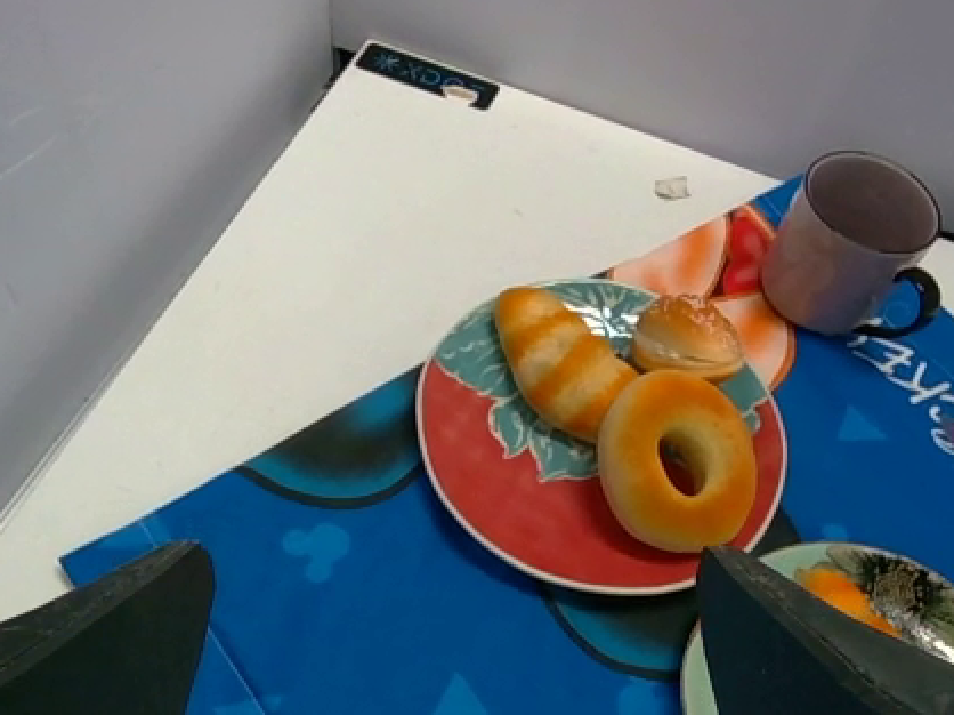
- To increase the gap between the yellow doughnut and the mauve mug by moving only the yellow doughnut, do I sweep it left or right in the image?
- left
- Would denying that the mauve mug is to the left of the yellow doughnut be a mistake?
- no
